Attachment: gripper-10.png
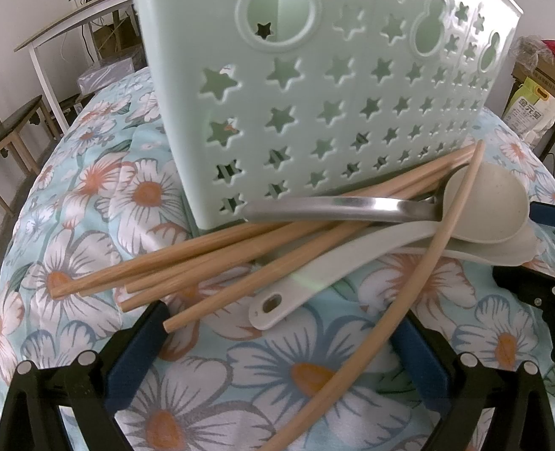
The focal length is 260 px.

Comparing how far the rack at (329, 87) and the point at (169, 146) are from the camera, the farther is the point at (169, 146).
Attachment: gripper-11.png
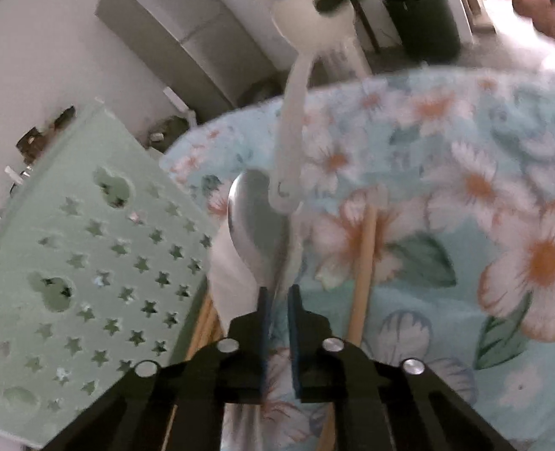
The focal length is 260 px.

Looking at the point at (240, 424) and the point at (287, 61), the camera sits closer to the point at (240, 424).
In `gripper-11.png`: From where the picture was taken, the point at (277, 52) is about 183 cm away.
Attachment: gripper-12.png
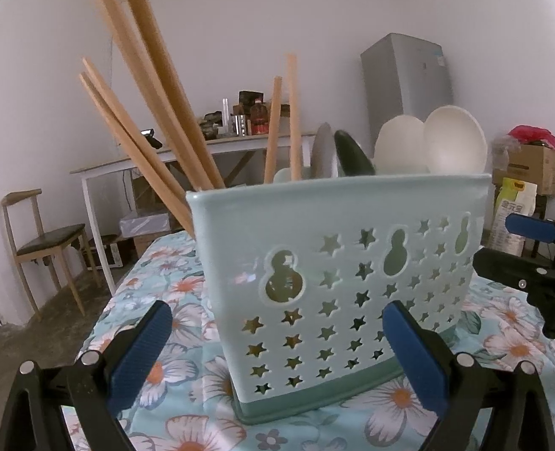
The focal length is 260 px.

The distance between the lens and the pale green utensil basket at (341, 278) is 11 cm.
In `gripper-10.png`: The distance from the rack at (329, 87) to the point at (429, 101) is 6 cm.
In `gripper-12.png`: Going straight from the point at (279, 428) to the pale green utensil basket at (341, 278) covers 10 cm.
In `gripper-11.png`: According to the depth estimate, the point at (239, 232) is 13 cm from the camera.
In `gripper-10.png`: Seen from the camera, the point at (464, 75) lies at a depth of 9 cm.
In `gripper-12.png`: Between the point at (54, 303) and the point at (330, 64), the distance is 288 cm.
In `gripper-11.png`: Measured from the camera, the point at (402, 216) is 11 cm away.
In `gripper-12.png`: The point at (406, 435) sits 10 cm from the camera.
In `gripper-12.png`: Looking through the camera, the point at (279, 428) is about 12 cm away.
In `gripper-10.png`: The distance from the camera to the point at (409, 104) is 9 cm.
